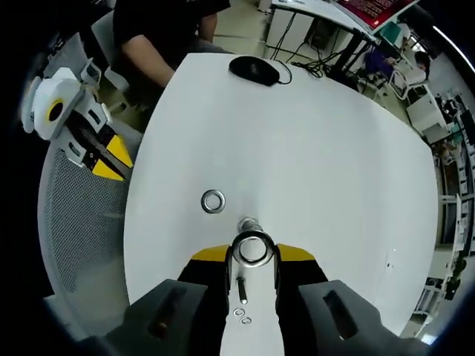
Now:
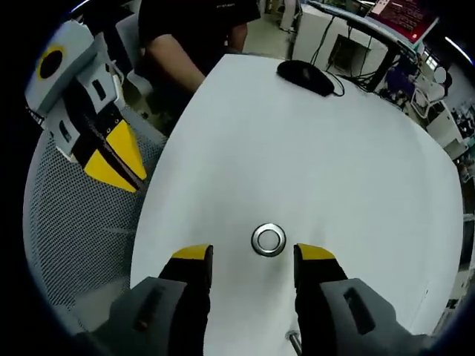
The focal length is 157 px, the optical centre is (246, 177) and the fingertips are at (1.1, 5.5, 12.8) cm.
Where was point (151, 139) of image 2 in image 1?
[131, 138]
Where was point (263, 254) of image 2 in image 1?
[210, 211]
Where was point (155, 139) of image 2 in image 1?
[134, 137]
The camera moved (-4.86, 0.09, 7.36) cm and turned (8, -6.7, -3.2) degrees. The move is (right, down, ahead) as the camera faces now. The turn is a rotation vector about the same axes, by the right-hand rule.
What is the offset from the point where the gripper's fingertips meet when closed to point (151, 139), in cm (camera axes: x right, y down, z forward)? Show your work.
Match in image 1: (131, 138)
Lens distortion: too large to triangulate
Depth by eye: about 18.0 cm
Right of the camera: about -12.9 cm
Down from the camera: about -5.1 cm
From the fingertips = (right, down, depth) - fingertips = (-12.9, -5.1, 18.0) - (1.1, 5.5, 12.8) = (-14.0, -10.6, 5.2) cm
Between the fingers? no
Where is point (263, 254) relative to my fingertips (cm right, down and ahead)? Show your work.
Match in image 1: (210, 211)
Lens distortion: too large to triangulate
Depth by eye: about 14.8 cm
Right of the camera: about 1.7 cm
Down from the camera: about 7.9 cm
From the fingertips = (right, down, depth) - fingertips = (1.7, 7.9, 14.8) - (1.1, 5.5, 12.8) = (0.6, 2.4, 2.0) cm
Between the fingers? no
